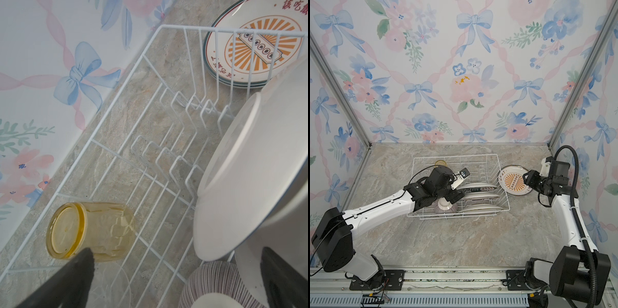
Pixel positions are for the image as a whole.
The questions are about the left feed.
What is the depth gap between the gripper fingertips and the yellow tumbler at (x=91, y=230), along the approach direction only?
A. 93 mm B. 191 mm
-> A
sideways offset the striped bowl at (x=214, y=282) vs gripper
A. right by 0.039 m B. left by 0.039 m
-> A
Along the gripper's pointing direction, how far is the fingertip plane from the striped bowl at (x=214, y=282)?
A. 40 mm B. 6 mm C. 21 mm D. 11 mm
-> A
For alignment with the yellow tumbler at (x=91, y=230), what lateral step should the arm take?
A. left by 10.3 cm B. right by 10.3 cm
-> A
